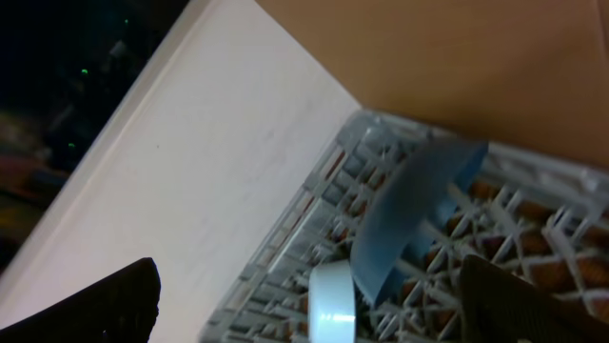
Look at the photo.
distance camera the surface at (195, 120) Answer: 50.2 centimeters
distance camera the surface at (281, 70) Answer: 54.4 centimeters
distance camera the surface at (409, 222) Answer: 24.1 centimeters
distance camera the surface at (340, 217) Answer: 54.2 centimeters
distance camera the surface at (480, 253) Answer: 35.9 centimeters
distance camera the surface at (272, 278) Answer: 54.8 centimeters
